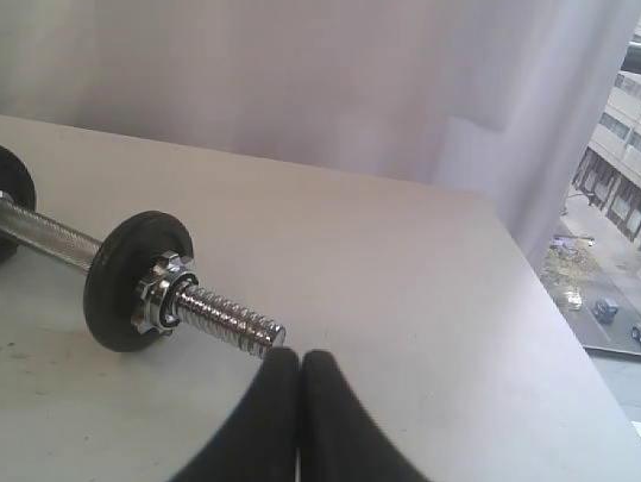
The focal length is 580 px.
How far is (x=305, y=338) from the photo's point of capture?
427 mm

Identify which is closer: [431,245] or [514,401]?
[514,401]

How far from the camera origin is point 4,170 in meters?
0.437

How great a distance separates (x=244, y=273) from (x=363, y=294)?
0.101 meters

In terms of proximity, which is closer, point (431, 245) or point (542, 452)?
point (542, 452)

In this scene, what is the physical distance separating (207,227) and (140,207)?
7.1 cm

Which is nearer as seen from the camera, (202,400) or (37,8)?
(202,400)

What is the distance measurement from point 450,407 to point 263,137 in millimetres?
484

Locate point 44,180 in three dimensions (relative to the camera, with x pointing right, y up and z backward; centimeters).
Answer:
(-27.4, 6.0, -57.6)

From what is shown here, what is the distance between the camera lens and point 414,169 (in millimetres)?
797

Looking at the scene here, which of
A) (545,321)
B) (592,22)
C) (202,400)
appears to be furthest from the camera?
(592,22)

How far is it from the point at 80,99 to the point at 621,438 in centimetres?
69.9

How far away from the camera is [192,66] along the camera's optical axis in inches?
28.77

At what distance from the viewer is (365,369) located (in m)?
0.408

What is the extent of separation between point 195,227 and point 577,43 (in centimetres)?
50.9

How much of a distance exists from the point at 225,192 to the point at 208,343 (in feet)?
0.826

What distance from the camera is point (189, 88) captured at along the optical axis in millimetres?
745

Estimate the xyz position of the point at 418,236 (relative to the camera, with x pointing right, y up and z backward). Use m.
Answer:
(0.100, 0.005, -0.606)

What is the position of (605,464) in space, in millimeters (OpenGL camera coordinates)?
(174, -137, -371)

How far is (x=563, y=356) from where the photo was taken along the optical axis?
18.28 inches

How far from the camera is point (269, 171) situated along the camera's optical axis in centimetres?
69.2

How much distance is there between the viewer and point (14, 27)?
716 millimetres

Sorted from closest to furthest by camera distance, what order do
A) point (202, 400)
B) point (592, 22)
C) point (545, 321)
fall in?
point (202, 400) → point (545, 321) → point (592, 22)
